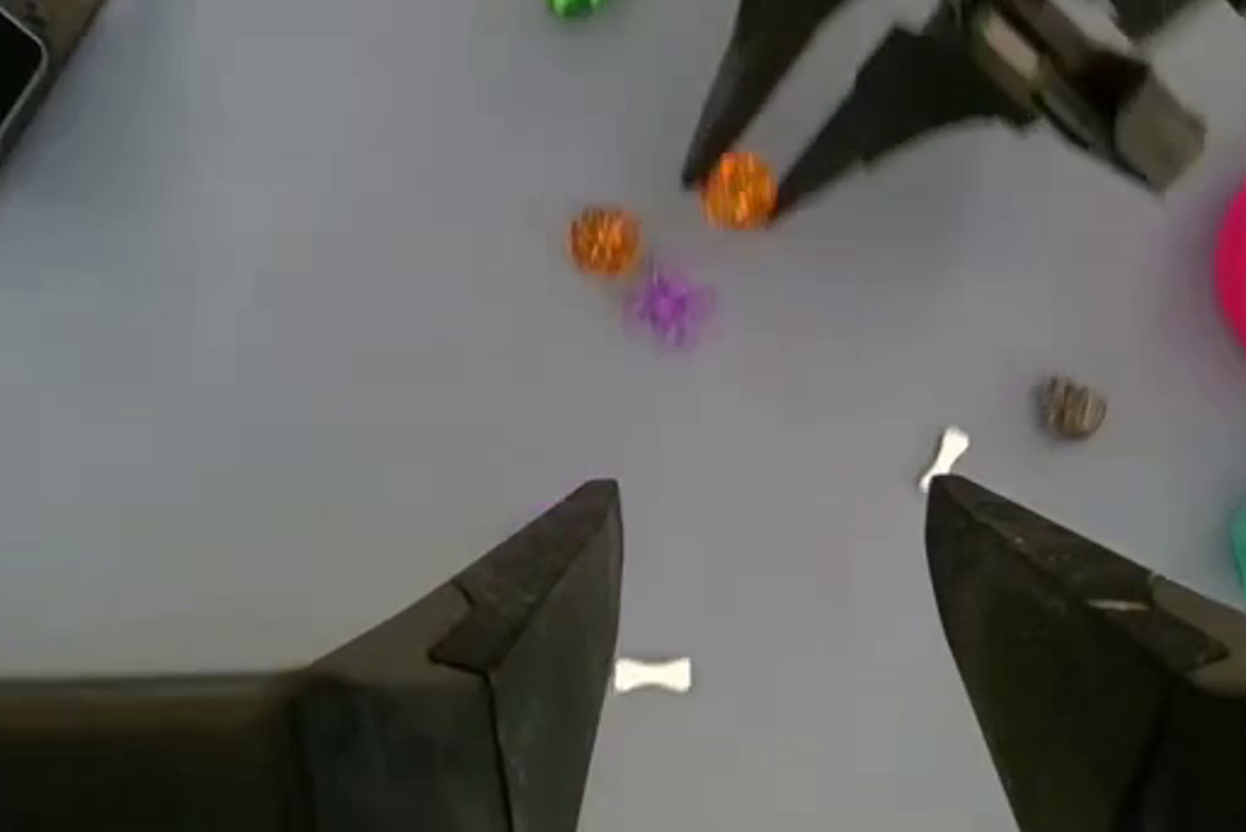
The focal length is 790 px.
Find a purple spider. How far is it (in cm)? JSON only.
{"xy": [670, 301], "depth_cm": 26.7}
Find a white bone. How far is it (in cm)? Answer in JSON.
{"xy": [638, 675], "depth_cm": 25.5}
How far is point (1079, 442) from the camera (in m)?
0.30
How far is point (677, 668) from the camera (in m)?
0.26
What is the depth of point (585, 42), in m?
0.27
